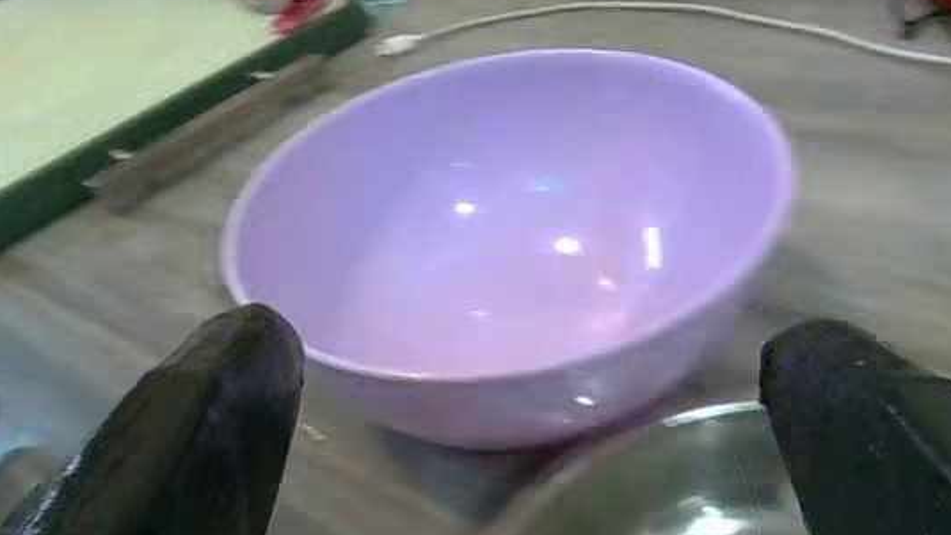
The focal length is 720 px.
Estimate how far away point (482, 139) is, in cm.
23.0
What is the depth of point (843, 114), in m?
0.276
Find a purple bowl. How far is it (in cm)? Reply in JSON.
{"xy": [514, 242], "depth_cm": 23.2}
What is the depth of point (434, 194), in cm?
23.4
